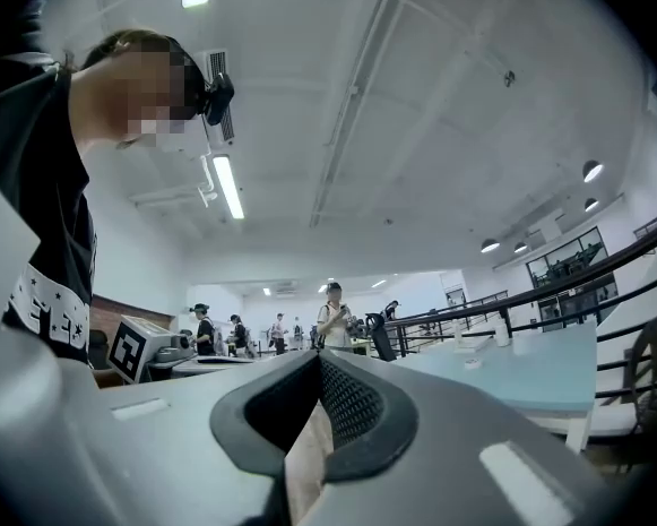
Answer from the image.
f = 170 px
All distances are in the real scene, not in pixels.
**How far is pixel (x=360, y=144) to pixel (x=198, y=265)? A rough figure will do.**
3.9 m

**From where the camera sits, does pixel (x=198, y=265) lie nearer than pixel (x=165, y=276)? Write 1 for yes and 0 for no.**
0

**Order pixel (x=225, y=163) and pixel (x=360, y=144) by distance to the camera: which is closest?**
pixel (x=225, y=163)

